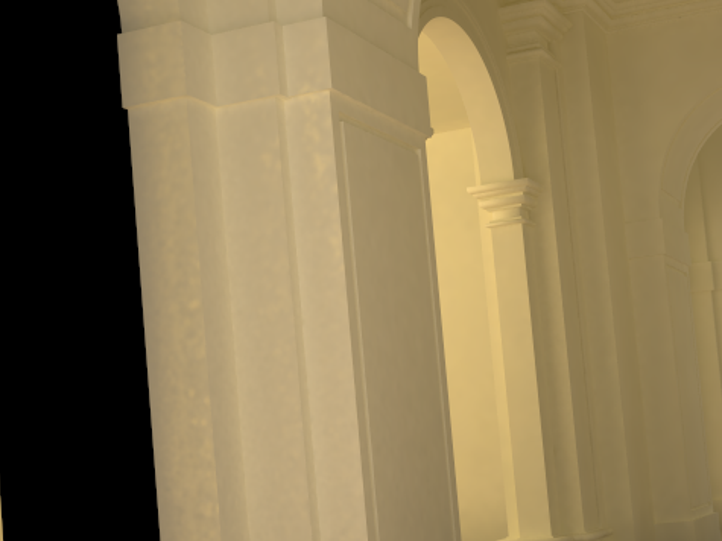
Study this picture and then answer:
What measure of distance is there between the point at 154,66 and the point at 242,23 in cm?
59

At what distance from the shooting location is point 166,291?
7.77 metres

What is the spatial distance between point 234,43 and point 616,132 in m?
8.72

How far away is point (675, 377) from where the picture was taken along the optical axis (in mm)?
15264

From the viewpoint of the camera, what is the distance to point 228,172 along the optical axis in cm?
801

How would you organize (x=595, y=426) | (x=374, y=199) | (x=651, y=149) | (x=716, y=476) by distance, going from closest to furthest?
(x=374, y=199), (x=595, y=426), (x=651, y=149), (x=716, y=476)

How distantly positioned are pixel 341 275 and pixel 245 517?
1.50m

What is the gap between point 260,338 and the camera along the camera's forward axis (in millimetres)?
7817

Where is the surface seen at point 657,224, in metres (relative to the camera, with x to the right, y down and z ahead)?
(3.49, -0.55, 15.52)

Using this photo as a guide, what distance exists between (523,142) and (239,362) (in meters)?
7.35

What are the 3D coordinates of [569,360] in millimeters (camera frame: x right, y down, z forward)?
(2224, 965, 14082)

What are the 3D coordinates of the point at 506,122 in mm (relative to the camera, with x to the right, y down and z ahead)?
(1543, -1556, 14089)

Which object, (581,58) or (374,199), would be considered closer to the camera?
(374,199)

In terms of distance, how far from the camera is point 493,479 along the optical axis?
20855 millimetres

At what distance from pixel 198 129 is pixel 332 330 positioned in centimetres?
138

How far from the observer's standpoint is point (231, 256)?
313 inches

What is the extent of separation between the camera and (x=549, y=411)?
1406 centimetres

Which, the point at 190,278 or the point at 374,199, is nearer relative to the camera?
the point at 190,278

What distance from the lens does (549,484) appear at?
541 inches

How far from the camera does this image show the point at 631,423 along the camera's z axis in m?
14.8

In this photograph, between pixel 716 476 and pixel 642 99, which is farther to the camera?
pixel 716 476

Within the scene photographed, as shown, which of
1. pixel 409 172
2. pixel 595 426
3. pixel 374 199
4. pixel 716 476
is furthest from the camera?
pixel 716 476

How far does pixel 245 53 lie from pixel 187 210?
1002mm
